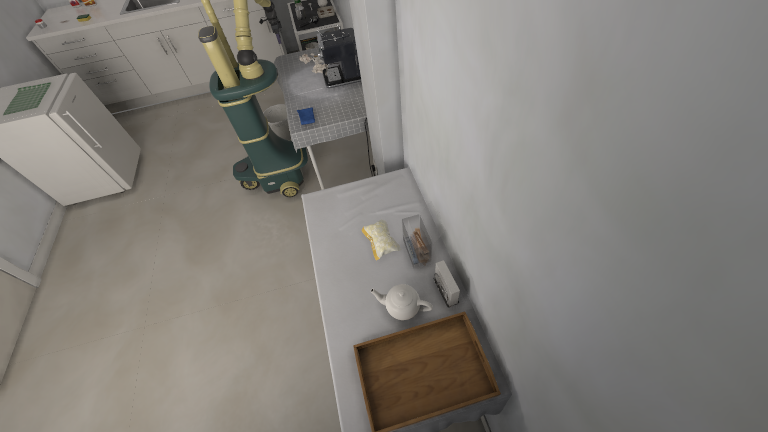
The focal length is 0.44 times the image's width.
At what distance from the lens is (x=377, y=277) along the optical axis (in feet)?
5.122

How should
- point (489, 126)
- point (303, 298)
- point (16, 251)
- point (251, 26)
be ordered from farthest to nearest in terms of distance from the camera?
point (251, 26), point (16, 251), point (303, 298), point (489, 126)

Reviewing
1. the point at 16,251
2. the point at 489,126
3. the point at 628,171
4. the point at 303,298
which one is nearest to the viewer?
the point at 628,171

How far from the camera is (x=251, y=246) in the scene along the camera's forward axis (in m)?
2.638

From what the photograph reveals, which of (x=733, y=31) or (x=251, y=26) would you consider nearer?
(x=733, y=31)

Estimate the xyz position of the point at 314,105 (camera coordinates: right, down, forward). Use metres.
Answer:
(-0.472, -0.751, 2.375)

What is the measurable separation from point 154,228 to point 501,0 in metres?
3.036

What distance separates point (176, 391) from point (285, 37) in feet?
12.635

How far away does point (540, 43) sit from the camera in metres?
0.601

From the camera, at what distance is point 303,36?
4.266 meters

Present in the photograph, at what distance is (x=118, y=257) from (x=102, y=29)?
2.159 meters

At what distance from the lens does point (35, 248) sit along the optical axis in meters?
2.663

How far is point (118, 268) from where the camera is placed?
8.603 feet

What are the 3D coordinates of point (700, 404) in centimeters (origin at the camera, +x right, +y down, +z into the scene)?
(43.1, 25.7, 47.6)

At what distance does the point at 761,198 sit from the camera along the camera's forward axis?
0.342 meters

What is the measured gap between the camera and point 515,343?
1092mm

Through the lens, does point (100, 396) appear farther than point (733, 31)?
Yes

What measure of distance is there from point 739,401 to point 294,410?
6.502 feet

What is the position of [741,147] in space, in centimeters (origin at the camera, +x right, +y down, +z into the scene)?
(35.5, -6.8, 34.7)

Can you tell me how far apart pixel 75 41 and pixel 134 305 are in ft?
8.426

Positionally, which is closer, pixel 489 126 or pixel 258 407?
pixel 489 126

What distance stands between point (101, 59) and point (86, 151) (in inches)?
50.71

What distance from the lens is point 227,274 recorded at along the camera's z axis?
2.509 meters
